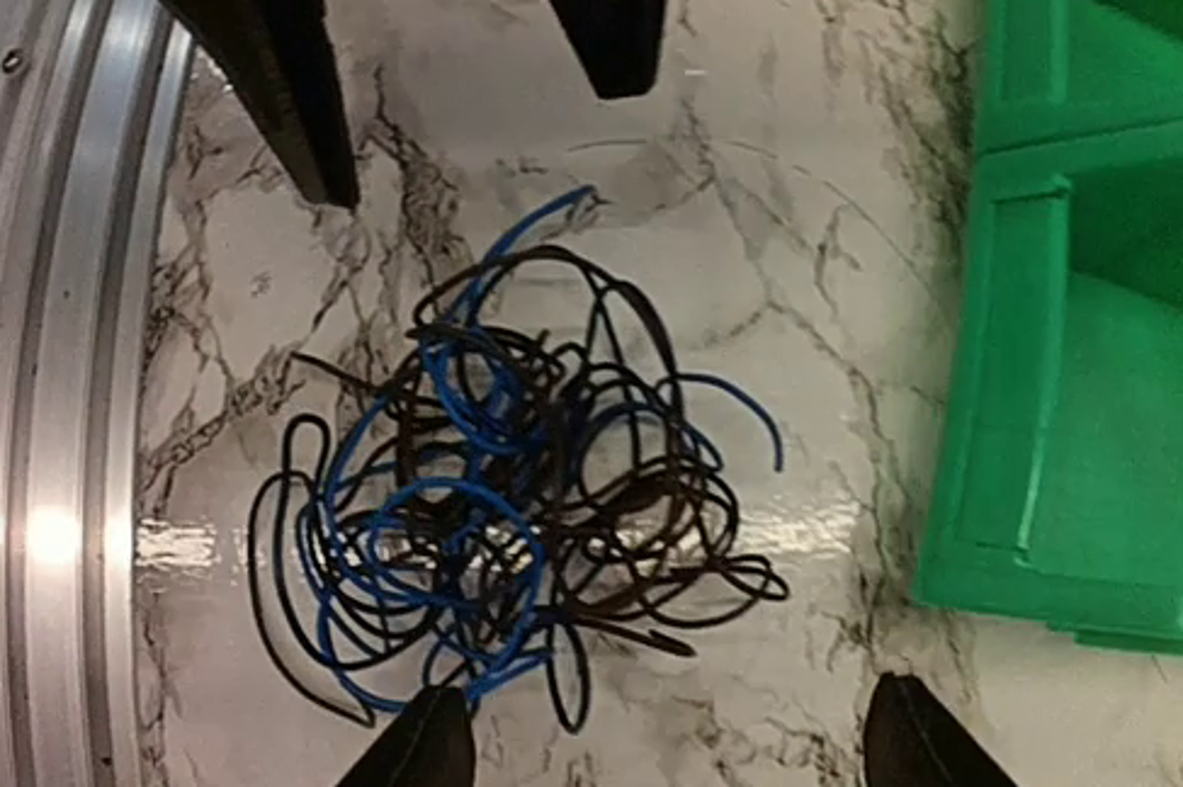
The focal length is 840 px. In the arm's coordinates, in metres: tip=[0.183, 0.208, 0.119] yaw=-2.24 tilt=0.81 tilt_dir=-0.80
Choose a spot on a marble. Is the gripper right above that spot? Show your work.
Marble: pixel (785, 188)
Spot straight below the gripper: (612, 662)
Error right in the image ≈ 0.049 m
Error up in the image ≈ 0.131 m
Image right, in the arm's axes = (cos(yaw), sin(yaw)) = (cos(-2.24), sin(-2.24)) = (-0.620, -0.784)
Image up, in the arm's axes = (-sin(yaw), cos(yaw)) = (0.784, -0.620)
Move = error right · image right + error up · image up = 0.049 · (-0.620, -0.784) + 0.131 · (0.784, -0.620) = (0.072, -0.120) m
New position = tip + move = (0.183, 0.208) + (0.072, -0.120) = (0.255, 0.088) m
Length of the move = √(0.072² + (-0.120)²) = 0.140 m
Lined up (within 0.02 m)? 0.140 ≥ 0.02, so no
